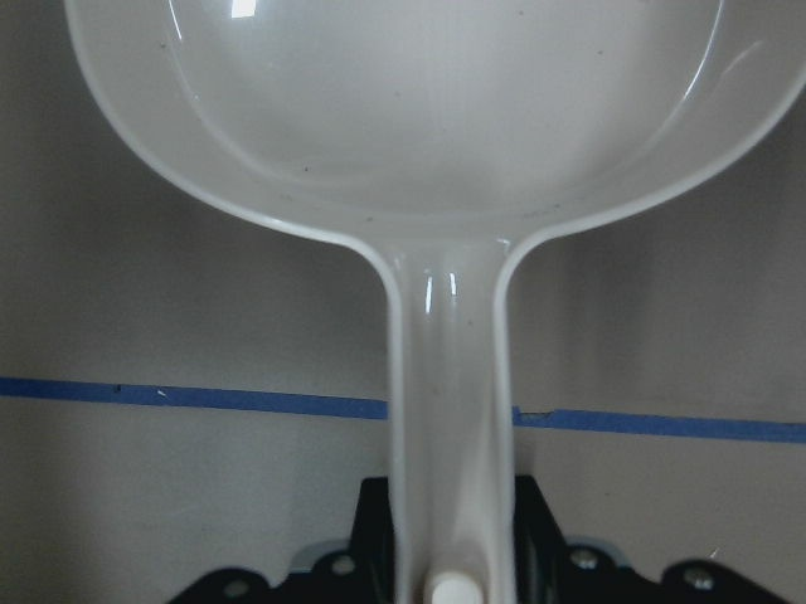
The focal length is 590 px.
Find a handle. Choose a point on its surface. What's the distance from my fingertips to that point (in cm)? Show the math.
Where the fingertips would meet: at (448, 514), depth ≈ 16.0 cm
Handle: at (451, 471), depth ≈ 14.1 cm
Forward = object depth - fingertip depth = 14.1 - 16.0 = -1.9 cm
Right of the fingertips ≈ -0.1 cm
Down from the fingertips ≈ -1.7 cm
Distance = √(forward² + right² + down²) = √((-1.9)² + (-0.1)² + (-1.7)²) = 2.6 cm
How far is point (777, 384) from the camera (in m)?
0.265
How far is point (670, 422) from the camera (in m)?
0.272
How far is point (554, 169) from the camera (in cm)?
21.0
